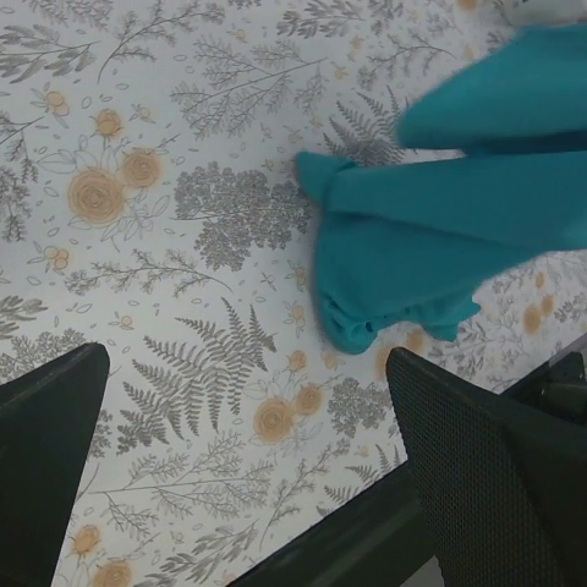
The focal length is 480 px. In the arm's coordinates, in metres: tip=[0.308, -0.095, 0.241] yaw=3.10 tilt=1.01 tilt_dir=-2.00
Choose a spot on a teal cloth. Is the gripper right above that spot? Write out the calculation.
Teal cloth: pixel (546, 116)
Spot straight below the gripper: (84, 328)
Error right in the image ≈ 0.193 m
Error up in the image ≈ 0.119 m
Image right, in the arm's axes = (cos(yaw), sin(yaw)) = (cos(3.10), sin(3.10)) = (-0.999, 0.042)
Image up, in the arm's axes = (-sin(yaw), cos(yaw)) = (-0.042, -0.999)
Move = error right * image right + error up * image up = 0.193 * (-0.999, 0.042) + 0.119 * (-0.042, -0.999) = (-0.198, -0.111) m
Goal = tip + move = (0.308, -0.095) + (-0.198, -0.111) = (0.110, -0.206) m
Distance to move = sqrt((-0.198)^2 + (-0.111)^2) = 0.227 m
Lined up (within 0.02 m)? 0.227 >= 0.02, so no
